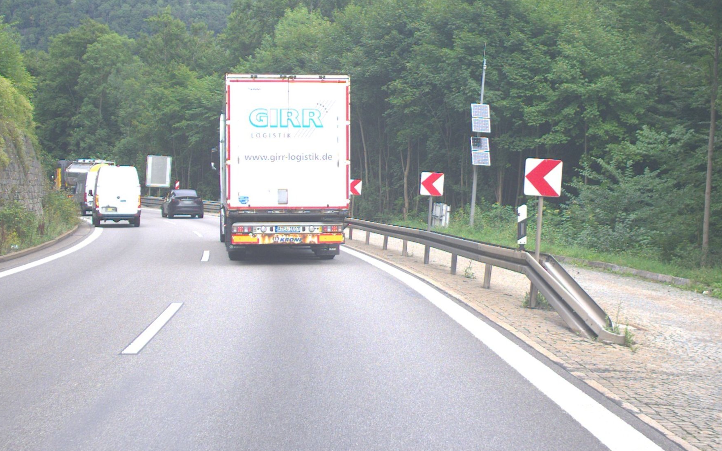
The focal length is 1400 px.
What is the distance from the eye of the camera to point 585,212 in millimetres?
54874

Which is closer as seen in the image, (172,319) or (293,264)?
(172,319)

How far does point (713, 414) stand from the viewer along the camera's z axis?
10283mm

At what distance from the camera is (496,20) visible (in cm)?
6914

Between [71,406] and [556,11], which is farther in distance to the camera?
[556,11]

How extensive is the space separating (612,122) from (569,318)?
48316mm

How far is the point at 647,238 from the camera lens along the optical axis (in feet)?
156

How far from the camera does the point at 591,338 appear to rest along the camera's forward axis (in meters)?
15.3

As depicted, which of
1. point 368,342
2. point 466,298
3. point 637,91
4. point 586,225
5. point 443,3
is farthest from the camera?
point 443,3

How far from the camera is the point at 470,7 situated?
69.9 m

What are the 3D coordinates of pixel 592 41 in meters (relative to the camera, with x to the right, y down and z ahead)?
(10.90, -8.58, 65.98)

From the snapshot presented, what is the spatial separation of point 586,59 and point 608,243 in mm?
20370

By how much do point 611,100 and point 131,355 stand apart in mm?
54824

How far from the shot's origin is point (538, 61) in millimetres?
67390

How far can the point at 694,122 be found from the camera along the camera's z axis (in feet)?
206

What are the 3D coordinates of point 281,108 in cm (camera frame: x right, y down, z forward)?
(-159, -232, 2805)

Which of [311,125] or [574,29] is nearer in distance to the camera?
[311,125]

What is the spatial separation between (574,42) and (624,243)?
878 inches

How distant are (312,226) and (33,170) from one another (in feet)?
68.7

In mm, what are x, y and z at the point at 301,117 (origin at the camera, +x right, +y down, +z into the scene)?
(-1195, -2142, 28077)

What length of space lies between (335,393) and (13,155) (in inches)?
1288

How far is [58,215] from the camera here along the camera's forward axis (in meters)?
47.8

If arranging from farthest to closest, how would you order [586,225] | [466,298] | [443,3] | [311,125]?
1. [443,3]
2. [586,225]
3. [311,125]
4. [466,298]
